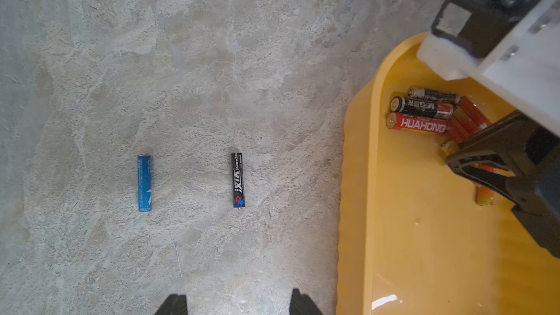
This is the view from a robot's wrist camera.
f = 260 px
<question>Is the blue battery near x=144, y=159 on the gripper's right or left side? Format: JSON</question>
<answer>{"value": "left"}</answer>
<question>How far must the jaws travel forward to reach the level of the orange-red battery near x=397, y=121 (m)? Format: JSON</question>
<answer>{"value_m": 0.143}</answer>
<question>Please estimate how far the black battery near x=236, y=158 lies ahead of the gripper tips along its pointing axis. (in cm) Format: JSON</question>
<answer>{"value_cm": 12.3}</answer>
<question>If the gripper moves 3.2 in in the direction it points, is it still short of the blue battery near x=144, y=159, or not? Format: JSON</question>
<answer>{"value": true}</answer>
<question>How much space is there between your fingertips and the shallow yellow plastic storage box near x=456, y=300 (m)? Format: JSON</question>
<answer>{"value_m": 0.229}</answer>
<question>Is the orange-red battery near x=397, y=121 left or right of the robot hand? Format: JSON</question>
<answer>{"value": "right"}</answer>
